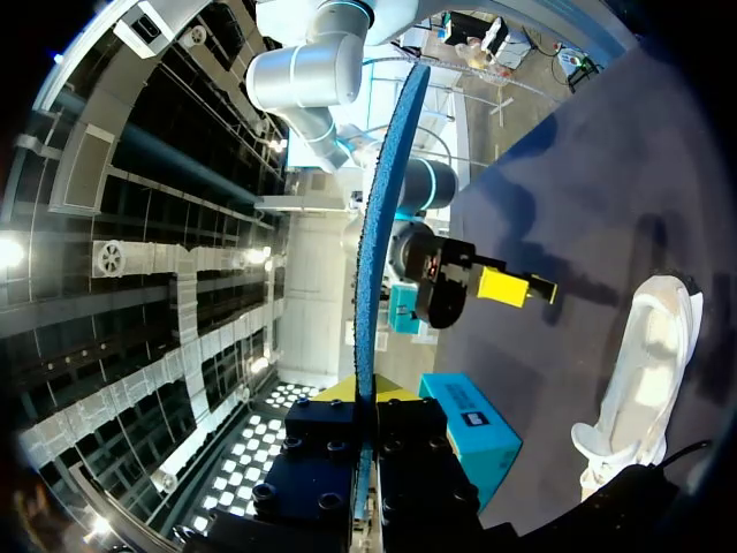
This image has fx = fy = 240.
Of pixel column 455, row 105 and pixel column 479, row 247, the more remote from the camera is pixel column 455, row 105.
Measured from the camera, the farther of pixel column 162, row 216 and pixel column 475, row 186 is pixel column 162, row 216.
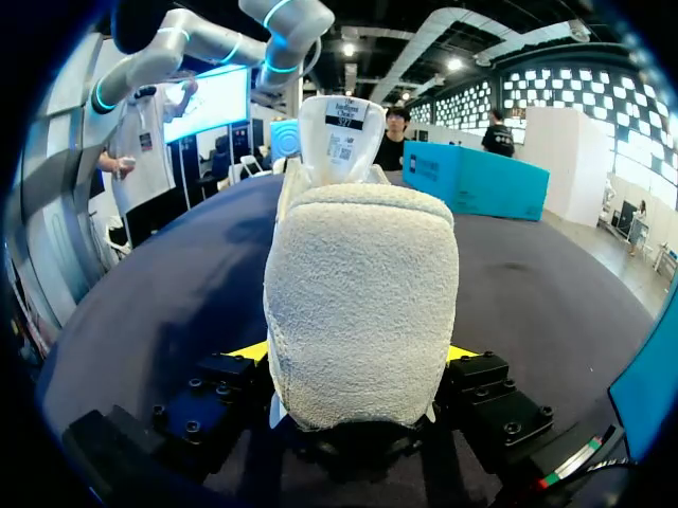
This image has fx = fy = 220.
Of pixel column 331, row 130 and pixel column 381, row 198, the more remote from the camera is pixel column 331, row 130.
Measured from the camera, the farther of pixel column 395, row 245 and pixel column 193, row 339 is pixel column 193, row 339.
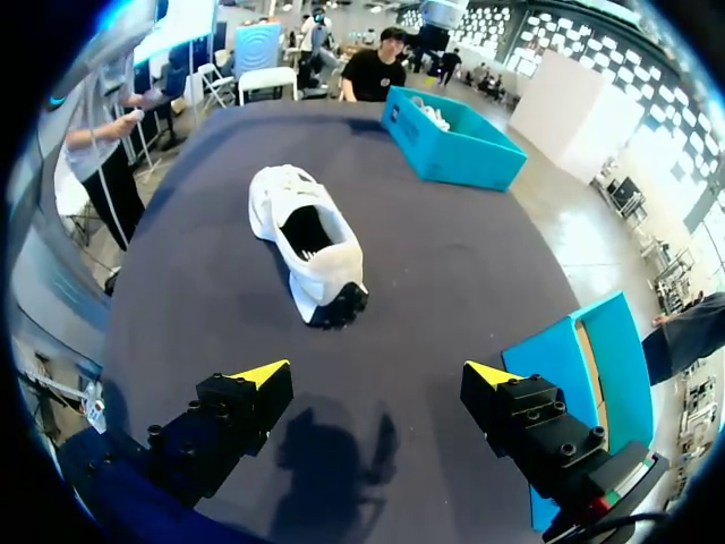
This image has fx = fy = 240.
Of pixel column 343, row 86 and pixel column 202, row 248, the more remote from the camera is pixel column 343, row 86.
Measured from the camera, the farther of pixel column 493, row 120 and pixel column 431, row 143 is pixel column 493, row 120.
